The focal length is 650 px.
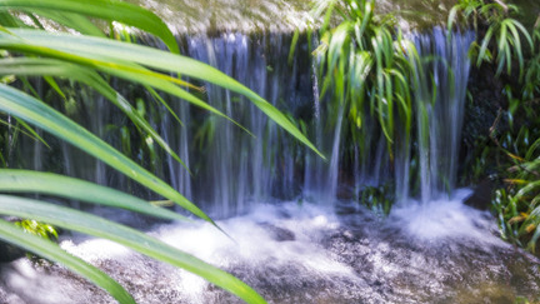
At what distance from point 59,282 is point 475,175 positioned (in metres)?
2.47

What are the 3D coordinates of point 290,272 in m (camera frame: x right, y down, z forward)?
(0.10, 0.60, 3.24)

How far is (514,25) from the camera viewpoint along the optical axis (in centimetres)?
389

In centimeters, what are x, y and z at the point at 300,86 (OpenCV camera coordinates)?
(17, -37, 367)

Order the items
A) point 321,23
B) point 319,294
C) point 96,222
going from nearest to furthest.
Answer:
point 96,222 → point 319,294 → point 321,23

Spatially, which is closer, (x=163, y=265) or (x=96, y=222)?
(x=96, y=222)

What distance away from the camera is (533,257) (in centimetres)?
332

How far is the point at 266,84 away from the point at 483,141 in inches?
56.1

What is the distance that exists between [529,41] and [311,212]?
1614 mm

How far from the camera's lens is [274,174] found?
12.5 feet

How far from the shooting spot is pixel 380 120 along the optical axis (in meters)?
3.40

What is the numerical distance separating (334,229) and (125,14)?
9.15 feet

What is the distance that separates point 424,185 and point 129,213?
1722mm

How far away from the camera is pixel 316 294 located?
3063mm

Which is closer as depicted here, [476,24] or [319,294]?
[319,294]

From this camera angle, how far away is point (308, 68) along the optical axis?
3.65 meters

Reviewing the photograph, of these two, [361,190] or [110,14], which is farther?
[361,190]

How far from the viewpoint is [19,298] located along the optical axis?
282 centimetres

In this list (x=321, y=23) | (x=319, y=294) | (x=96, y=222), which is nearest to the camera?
(x=96, y=222)

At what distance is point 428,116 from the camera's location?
3671mm

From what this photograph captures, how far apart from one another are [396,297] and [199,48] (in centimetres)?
160

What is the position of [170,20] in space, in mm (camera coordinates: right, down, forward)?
(-520, -689, 3469)

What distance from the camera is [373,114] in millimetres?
3536
